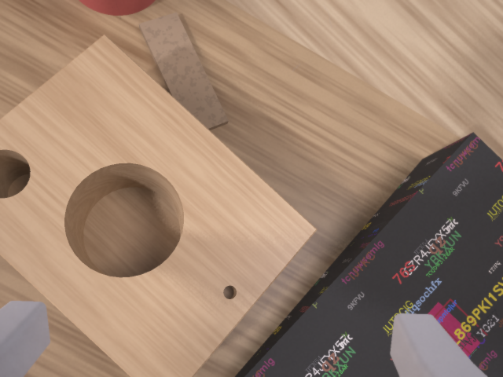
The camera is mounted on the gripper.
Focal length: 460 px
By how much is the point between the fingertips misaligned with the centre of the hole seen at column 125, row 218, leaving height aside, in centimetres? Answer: 4.2 cm
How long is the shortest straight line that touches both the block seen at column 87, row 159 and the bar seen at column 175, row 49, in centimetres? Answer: 0.6 cm
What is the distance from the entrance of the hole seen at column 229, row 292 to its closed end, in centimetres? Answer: 0.6 cm
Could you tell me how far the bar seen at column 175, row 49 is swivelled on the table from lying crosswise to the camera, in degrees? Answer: 64 degrees
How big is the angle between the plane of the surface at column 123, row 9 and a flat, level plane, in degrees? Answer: 86 degrees
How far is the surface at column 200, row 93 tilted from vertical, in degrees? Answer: 90 degrees
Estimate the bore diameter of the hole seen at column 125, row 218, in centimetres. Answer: 3.9 cm
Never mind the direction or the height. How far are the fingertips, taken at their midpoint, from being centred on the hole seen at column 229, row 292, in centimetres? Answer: 1.3 cm
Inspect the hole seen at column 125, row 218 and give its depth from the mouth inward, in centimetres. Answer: 3.8 cm
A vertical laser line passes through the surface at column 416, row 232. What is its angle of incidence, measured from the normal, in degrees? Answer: 11 degrees
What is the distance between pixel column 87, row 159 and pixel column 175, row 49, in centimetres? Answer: 8.6 cm
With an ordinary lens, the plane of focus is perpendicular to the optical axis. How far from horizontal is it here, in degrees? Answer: 17 degrees
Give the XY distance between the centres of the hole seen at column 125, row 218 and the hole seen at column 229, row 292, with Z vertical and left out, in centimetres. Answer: 4.3 cm
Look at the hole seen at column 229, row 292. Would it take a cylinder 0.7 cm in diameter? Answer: no
